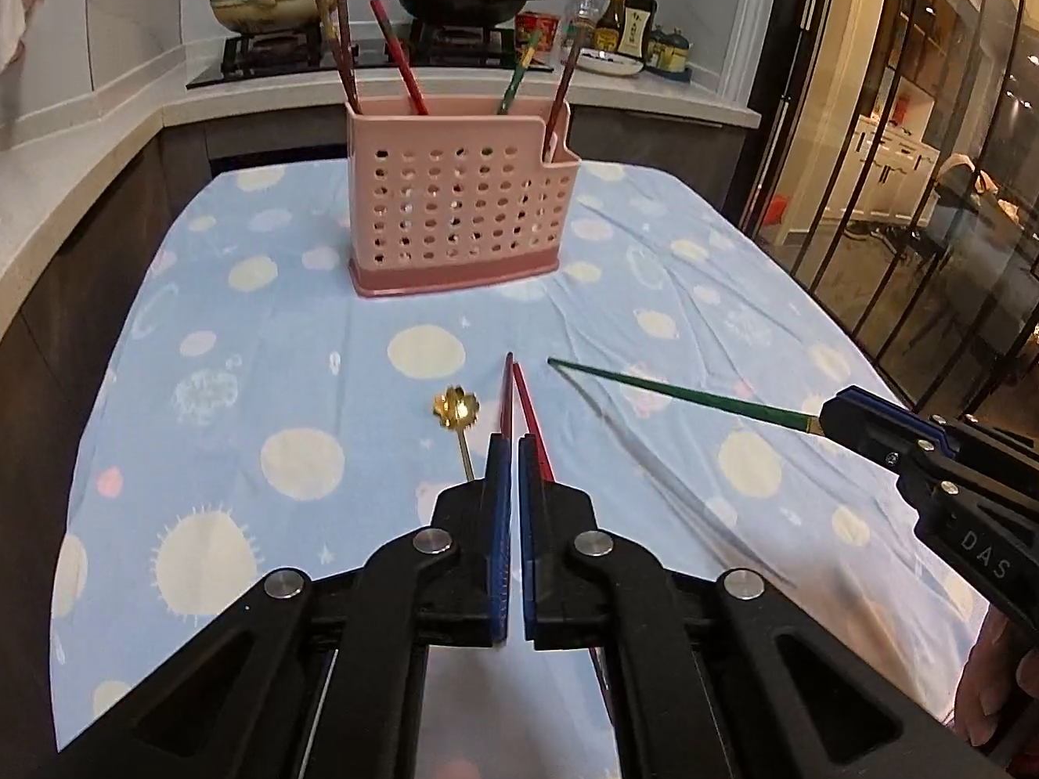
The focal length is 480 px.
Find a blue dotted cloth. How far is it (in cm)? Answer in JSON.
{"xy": [262, 426], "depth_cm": 26.0}
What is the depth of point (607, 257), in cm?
46.7
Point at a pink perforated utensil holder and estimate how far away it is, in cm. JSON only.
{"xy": [454, 196], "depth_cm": 34.3}
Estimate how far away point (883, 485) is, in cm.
28.1
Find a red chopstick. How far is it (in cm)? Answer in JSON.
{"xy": [380, 12], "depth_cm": 29.9}
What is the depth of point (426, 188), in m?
0.33
